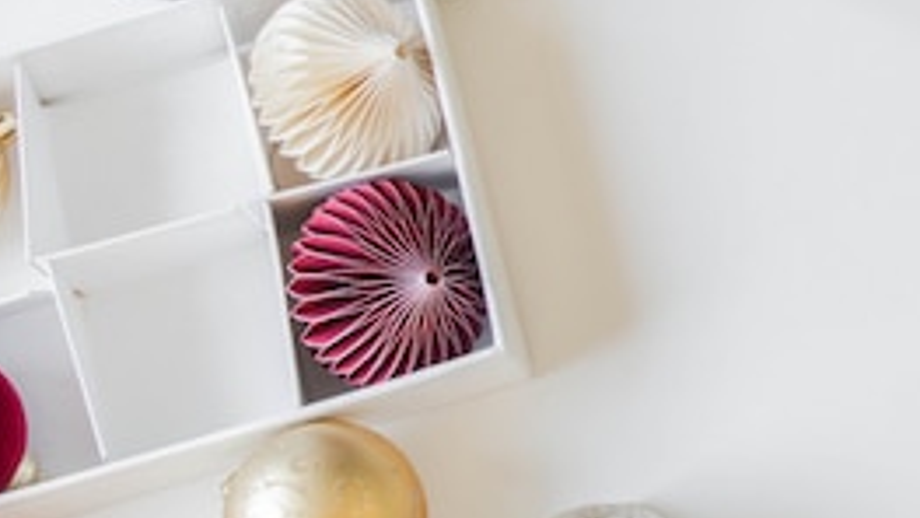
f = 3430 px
Can you tell whether the pink paper fan ornament at [386, 281] is broader than 3 cm? (Y/N) Y
What's the distance from my viewpoint to the pink paper fan ornament at [386, 281]? ~101.5 cm
What depth would a depth sensor at the camera report for the white paper fan ornament at [344, 82]? ~102.4 cm
Set the gripper width for the white paper fan ornament at [344, 82]: how wide is it? ~6.1 cm
